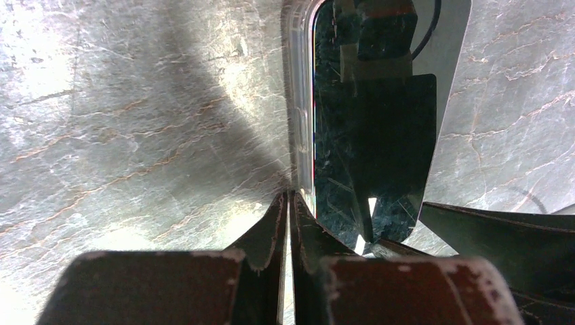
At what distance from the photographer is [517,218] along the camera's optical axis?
0.15 m

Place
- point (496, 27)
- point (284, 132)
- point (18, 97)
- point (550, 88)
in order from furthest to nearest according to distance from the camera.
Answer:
point (550, 88), point (496, 27), point (284, 132), point (18, 97)

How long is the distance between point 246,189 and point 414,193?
96 mm

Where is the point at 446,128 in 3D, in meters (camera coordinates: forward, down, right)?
(0.180, -0.021, 0.096)

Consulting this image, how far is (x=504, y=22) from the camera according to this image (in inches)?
6.13

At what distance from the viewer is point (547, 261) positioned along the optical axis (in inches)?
5.40

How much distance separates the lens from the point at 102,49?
8.9cm

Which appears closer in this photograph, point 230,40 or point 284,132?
point 230,40

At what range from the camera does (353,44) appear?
119 mm

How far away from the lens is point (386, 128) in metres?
0.14

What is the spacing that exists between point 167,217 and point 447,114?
0.533ft

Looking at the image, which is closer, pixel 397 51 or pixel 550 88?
pixel 397 51

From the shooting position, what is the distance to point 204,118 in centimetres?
11.4

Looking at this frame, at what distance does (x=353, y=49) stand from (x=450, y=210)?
11.4 centimetres

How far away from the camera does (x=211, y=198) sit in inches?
5.26

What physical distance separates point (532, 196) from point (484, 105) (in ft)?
0.59

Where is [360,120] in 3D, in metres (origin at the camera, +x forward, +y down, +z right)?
(0.135, -0.020, 0.032)
